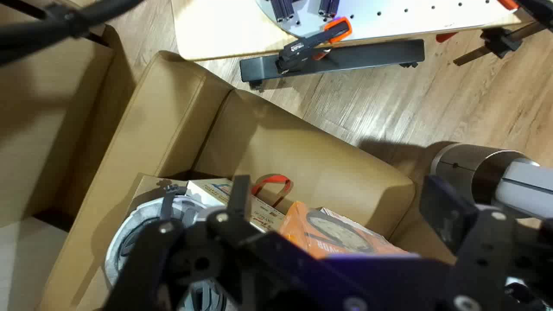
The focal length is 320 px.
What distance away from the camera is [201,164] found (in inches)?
32.43

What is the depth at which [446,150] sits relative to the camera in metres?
1.259

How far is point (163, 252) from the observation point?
0.096 m

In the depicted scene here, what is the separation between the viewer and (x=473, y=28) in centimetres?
47.0

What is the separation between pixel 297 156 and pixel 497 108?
38.85 inches

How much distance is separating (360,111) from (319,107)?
0.169m

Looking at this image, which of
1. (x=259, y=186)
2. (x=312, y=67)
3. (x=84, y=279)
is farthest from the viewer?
(x=312, y=67)

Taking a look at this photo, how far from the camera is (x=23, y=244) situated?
104.3 cm

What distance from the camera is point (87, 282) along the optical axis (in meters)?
0.580

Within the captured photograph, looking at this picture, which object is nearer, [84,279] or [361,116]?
[84,279]

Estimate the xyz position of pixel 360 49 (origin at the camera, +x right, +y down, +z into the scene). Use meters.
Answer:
(0.300, -0.392, 1.167)

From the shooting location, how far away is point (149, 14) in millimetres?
1273

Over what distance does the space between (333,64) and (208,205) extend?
828mm

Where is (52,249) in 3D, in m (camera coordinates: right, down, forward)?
(-0.771, 0.317, 1.085)

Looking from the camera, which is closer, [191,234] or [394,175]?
[191,234]

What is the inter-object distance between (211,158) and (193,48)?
0.371m

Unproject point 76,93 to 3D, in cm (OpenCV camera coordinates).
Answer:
(-74.6, -23.2, 117.0)

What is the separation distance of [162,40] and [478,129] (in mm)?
1337

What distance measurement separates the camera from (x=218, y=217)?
0.116 metres

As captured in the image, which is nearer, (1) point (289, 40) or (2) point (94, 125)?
(1) point (289, 40)

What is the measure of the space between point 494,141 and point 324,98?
724 mm

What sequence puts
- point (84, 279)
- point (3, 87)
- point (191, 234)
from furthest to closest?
1. point (3, 87)
2. point (84, 279)
3. point (191, 234)

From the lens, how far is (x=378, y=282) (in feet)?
0.284
